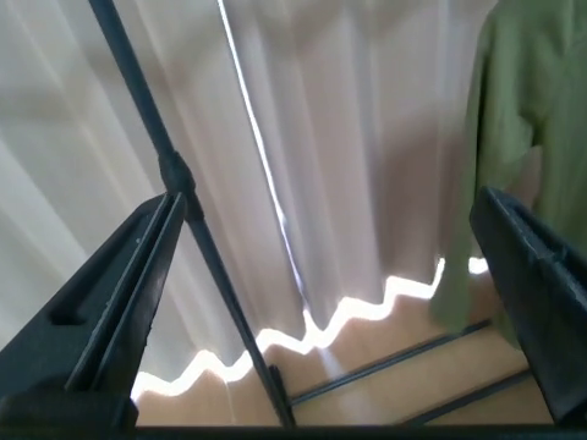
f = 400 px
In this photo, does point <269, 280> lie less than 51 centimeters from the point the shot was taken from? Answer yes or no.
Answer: No
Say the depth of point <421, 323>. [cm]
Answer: It's 110.7 centimeters away.
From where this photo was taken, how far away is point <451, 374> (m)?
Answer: 0.987 meters or so.
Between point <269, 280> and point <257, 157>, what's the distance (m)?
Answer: Roughly 0.315 meters.
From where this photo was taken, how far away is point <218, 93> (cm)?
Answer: Approximately 60.2 centimeters.
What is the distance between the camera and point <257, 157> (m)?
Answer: Roughly 0.684 meters.
